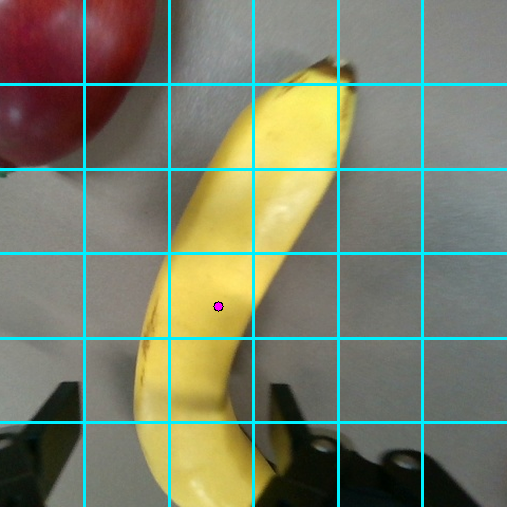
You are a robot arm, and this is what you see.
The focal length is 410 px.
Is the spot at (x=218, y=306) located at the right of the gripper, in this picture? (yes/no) yes
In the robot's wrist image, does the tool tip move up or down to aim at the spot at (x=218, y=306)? up
